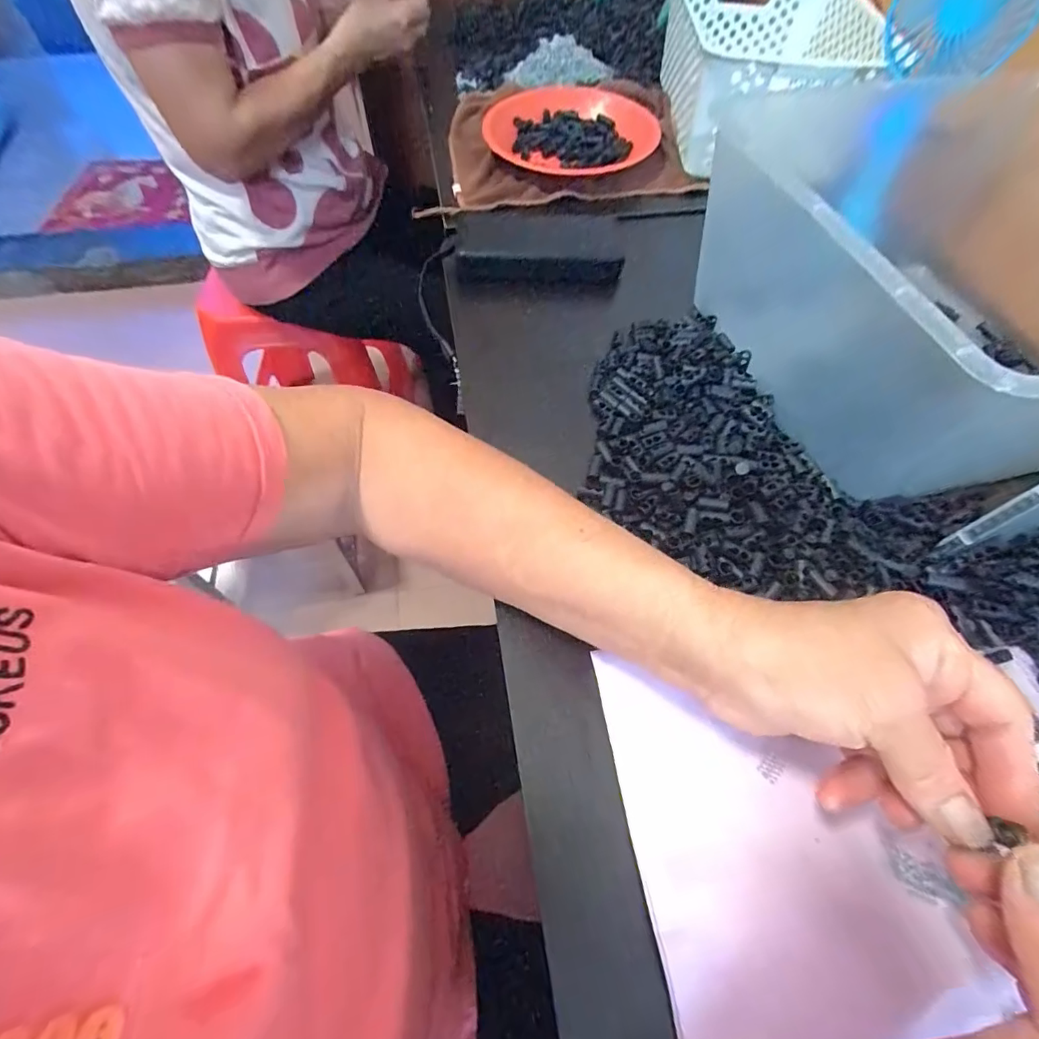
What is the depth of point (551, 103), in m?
0.57
